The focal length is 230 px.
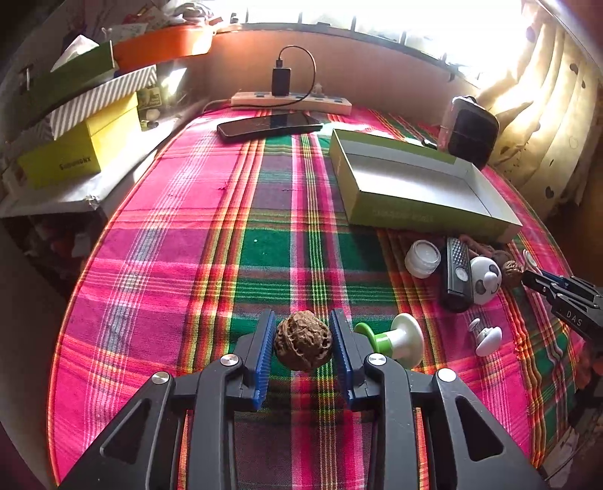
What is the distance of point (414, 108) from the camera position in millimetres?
516

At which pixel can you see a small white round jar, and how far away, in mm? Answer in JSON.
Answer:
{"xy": [423, 258], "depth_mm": 161}

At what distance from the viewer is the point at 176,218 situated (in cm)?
18.6

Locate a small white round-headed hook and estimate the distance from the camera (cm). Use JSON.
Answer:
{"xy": [486, 337], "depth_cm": 11.9}

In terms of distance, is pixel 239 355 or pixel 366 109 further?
pixel 366 109

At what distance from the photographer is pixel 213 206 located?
200 millimetres

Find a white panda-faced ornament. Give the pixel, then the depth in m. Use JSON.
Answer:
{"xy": [486, 279], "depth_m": 0.151}

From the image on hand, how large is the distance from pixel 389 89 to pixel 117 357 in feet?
2.442

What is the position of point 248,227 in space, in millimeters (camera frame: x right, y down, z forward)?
(-43, -24, 186)

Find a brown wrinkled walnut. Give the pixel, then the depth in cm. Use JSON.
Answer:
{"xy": [303, 340], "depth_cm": 9.7}

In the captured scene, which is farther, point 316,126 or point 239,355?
point 316,126

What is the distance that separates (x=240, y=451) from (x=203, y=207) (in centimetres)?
19.3

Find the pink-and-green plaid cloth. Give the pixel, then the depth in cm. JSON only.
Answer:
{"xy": [189, 245], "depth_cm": 16.9}

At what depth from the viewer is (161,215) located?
0.187 meters

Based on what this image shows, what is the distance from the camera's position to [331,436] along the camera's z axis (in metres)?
0.098

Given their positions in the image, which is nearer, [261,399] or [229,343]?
[261,399]

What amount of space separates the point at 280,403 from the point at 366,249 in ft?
0.433

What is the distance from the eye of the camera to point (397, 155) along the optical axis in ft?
0.936

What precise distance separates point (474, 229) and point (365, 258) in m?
0.140

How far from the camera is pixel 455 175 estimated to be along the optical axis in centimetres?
30.2

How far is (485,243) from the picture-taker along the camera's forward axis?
21.2 cm

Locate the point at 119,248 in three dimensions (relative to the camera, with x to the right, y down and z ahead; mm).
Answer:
(-161, -7, 159)

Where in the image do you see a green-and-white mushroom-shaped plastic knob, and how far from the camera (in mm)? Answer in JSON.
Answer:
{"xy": [396, 337], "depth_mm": 114}
